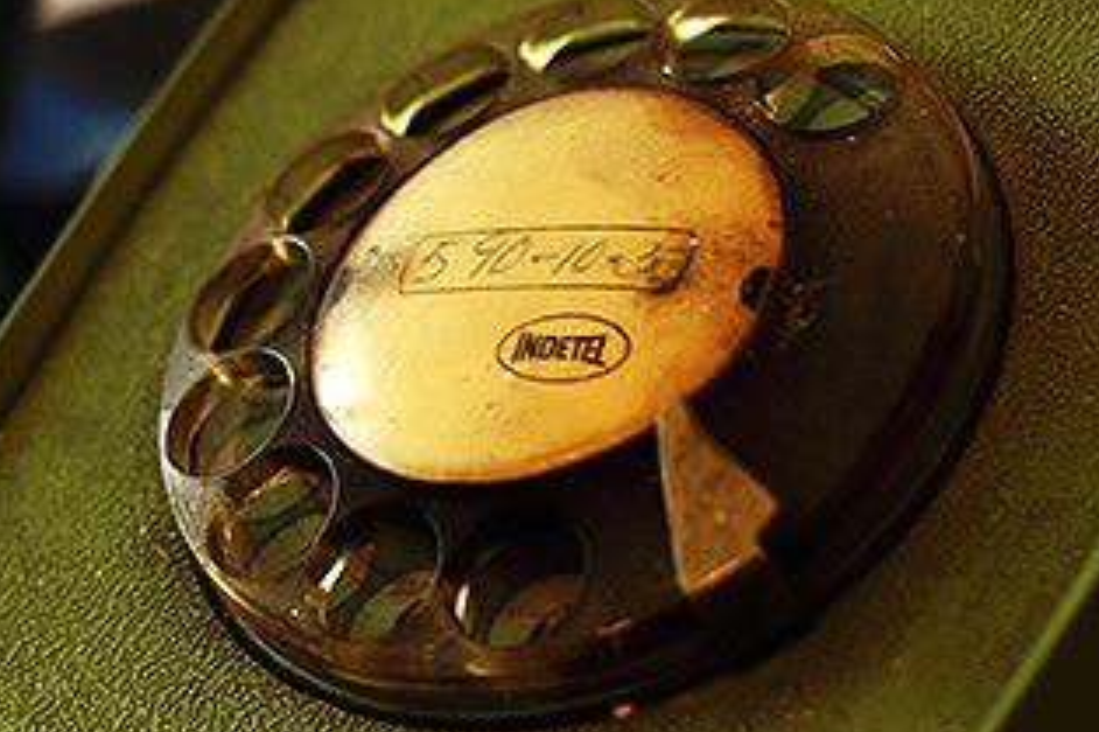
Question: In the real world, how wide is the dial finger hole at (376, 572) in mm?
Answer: 14 mm

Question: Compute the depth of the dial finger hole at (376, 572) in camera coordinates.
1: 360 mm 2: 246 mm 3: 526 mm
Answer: 1: 360 mm

